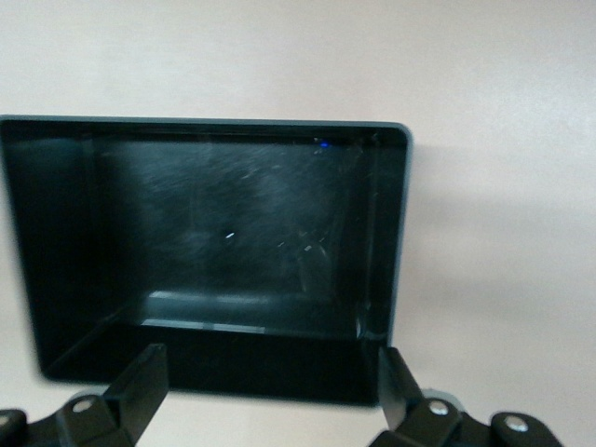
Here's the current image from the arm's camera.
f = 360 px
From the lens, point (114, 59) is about 13.9 inches away.
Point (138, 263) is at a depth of 15.8 inches.
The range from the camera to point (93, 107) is 14.4 inches.
